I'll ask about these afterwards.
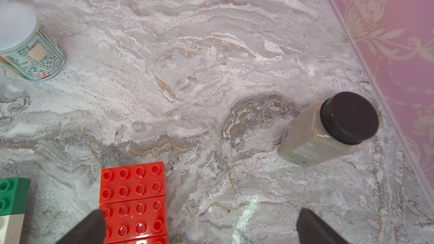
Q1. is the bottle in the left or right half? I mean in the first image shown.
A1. right

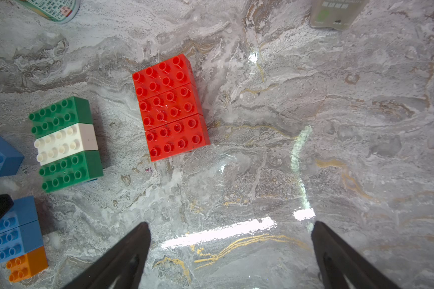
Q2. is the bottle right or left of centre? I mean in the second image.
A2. left

